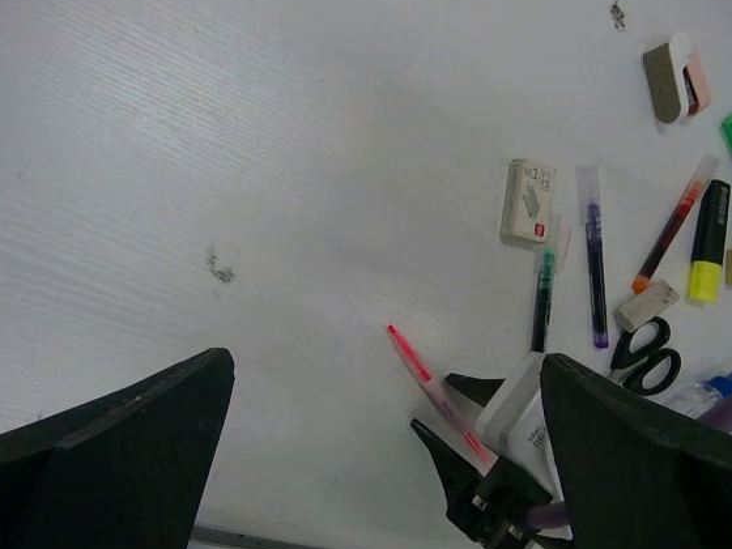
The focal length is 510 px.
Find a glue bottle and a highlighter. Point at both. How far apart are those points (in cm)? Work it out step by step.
Glue bottle: pixel (693, 399), depth ≈ 41.5 cm
Highlighter: pixel (711, 229), depth ≈ 42.7 cm
Difference in the image plane ≈ 14.3 cm
Depth difference = 42.7 − 41.5 = 1.2 cm
Total distance = √(difference in the image plane² + depth difference²) = √(14.3² + 1.2²) = 14.4 cm
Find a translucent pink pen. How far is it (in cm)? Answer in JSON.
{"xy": [429, 384], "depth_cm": 34.2}
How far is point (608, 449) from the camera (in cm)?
10.0
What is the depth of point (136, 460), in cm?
9.8
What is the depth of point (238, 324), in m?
0.294
